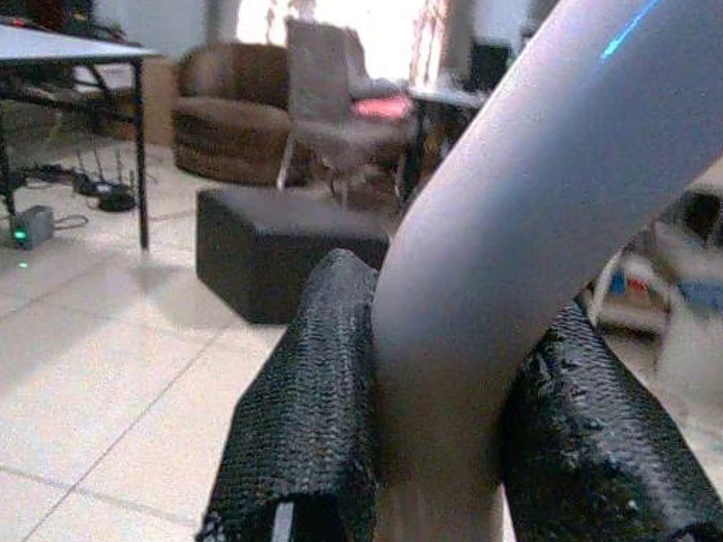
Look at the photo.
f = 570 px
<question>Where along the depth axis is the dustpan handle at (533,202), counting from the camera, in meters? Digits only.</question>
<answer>0.061</answer>
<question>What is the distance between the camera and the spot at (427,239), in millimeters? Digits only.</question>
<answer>69</answer>
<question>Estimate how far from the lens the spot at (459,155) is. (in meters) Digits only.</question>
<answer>0.070</answer>
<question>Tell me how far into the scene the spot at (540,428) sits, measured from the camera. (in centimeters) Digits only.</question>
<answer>6.1</answer>
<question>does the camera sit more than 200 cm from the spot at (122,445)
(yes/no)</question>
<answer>no</answer>
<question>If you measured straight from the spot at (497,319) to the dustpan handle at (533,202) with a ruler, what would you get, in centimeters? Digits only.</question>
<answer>1.4</answer>
